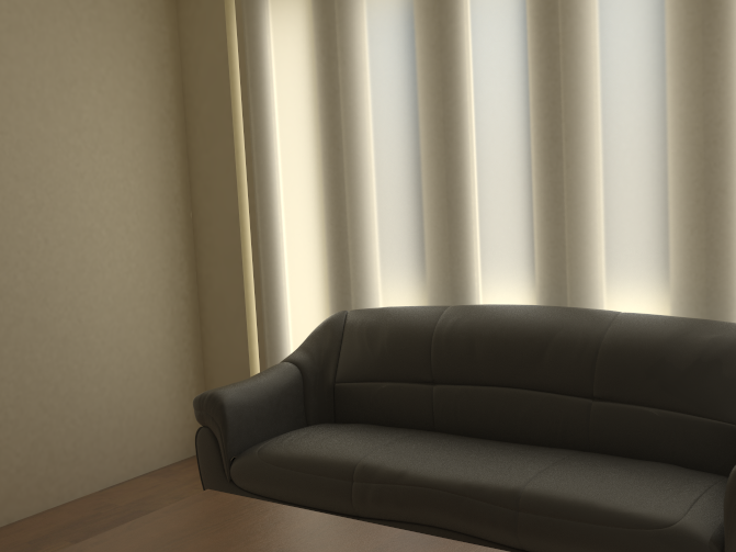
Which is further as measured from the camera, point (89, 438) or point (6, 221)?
point (89, 438)

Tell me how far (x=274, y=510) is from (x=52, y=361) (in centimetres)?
200

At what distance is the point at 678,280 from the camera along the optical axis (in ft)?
12.6

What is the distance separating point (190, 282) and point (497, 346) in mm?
2083

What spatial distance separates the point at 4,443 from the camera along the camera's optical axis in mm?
4326

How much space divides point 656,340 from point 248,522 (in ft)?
5.30

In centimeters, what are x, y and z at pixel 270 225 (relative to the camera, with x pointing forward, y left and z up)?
(497, 50, 26)

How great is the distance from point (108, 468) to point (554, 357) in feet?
7.86

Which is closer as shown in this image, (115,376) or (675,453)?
(675,453)

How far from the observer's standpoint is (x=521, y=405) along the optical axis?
378 cm

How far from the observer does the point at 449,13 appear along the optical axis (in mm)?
4256

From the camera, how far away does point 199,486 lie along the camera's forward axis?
4784 millimetres

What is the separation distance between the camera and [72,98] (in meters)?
4.62

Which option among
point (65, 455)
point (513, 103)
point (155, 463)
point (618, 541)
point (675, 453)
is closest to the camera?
point (618, 541)

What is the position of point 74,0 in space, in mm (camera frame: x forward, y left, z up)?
(4621, 1416, 1327)

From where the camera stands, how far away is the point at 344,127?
4.63 metres

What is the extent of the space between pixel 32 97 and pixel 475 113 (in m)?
2.03

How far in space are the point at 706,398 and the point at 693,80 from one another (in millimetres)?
1189

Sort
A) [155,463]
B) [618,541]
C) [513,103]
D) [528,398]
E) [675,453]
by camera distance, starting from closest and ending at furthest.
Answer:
[618,541]
[675,453]
[528,398]
[513,103]
[155,463]

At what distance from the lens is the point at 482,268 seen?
4.31 metres

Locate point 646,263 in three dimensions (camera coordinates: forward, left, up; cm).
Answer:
(390, -109, 5)

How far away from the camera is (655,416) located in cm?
349

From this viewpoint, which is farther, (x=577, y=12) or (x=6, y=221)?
(x=6, y=221)
